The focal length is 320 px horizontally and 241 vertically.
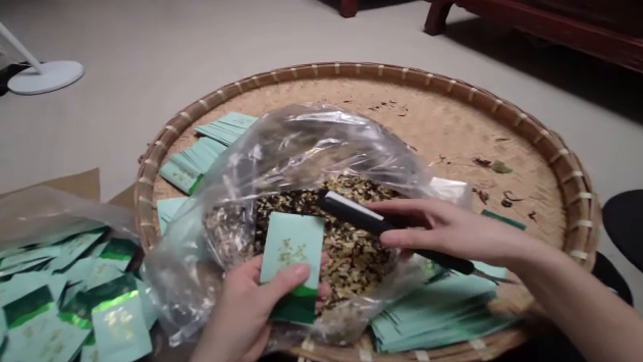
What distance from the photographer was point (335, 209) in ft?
1.105

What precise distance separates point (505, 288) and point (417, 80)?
0.498 m

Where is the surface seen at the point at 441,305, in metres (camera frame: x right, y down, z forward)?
(0.125, 0.166, 0.426)

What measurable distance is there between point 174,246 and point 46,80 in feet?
5.653

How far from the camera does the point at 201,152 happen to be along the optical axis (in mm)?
572

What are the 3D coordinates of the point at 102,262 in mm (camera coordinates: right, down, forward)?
(-342, 163, 528)

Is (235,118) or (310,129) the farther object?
(235,118)

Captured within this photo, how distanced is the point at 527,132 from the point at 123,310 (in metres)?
0.702

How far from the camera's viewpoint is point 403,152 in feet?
1.505

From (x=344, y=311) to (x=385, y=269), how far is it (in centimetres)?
7.9

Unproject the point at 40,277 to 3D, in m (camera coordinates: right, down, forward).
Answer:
(-0.428, 0.189, 0.516)

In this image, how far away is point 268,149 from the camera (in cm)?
49.2

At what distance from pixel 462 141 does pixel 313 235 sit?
1.403ft

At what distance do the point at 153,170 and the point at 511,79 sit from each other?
5.651ft

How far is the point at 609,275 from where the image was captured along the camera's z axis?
1.659ft

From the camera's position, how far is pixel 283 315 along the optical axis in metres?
0.350

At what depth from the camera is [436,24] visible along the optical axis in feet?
5.164

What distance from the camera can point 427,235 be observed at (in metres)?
0.324

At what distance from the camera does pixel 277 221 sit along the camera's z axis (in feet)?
1.133
